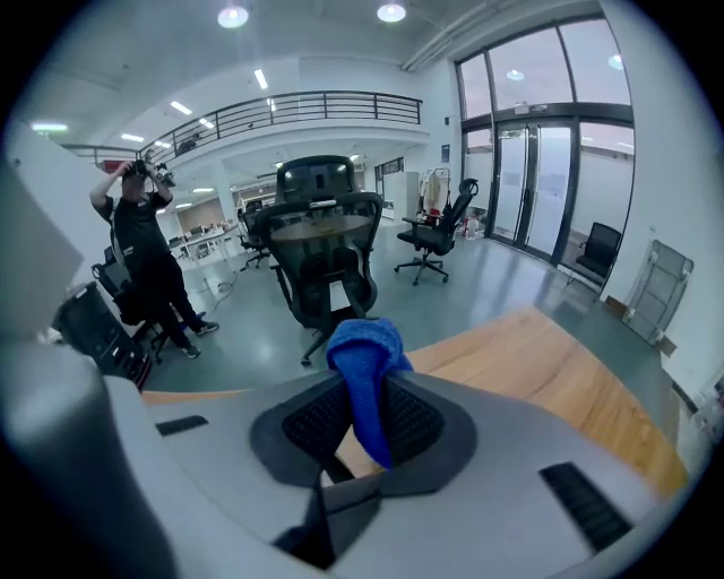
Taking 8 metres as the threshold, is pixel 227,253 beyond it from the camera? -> no
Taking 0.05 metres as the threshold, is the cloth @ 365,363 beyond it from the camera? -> yes
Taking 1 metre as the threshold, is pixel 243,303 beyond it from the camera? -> yes
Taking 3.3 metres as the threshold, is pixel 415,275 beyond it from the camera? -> no
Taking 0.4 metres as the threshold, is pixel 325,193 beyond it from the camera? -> yes
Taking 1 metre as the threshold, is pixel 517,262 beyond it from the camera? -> yes
